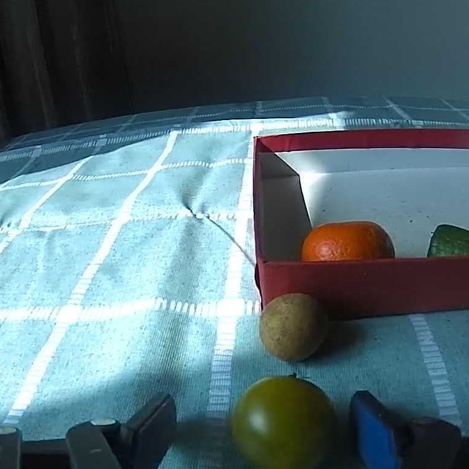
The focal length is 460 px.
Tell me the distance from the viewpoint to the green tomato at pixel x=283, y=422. Approximately 133 mm.
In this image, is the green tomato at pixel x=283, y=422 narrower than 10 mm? nope
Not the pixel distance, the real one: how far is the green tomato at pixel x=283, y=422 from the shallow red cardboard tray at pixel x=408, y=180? 255 mm
